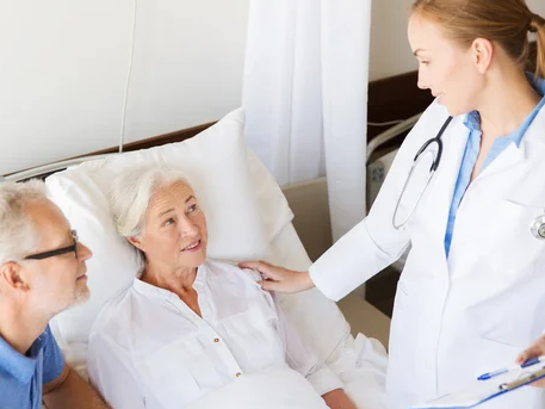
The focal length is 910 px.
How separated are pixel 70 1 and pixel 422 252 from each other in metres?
1.13

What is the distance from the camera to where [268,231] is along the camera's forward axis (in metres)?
2.49

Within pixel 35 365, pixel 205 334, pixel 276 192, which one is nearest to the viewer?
pixel 35 365

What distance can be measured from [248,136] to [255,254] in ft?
1.71

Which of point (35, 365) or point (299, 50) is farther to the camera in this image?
point (299, 50)

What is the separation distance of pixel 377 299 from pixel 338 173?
28.2 inches

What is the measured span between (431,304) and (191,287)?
579mm

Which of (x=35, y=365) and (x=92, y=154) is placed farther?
(x=92, y=154)

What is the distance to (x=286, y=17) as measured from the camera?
2598 mm

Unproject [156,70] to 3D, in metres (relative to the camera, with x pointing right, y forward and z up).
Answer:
(-0.33, 2.61, 0.39)

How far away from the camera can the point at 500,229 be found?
1.92 meters

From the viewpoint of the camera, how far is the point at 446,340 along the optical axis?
80.4 inches

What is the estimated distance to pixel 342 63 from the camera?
8.69 ft

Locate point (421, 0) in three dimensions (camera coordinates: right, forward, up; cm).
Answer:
(31, 191, 43)

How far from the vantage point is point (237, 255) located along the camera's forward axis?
2.35m

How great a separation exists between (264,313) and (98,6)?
3.09ft

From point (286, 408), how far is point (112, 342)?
0.42 meters

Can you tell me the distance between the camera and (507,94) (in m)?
1.91

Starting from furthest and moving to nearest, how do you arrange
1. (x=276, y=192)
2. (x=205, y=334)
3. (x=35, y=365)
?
(x=276, y=192) > (x=205, y=334) > (x=35, y=365)

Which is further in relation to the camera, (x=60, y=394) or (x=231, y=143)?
(x=231, y=143)

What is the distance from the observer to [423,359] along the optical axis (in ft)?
6.94

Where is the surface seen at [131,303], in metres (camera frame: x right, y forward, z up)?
(-0.33, 2.14, -0.23)

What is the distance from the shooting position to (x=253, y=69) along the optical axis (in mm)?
2650
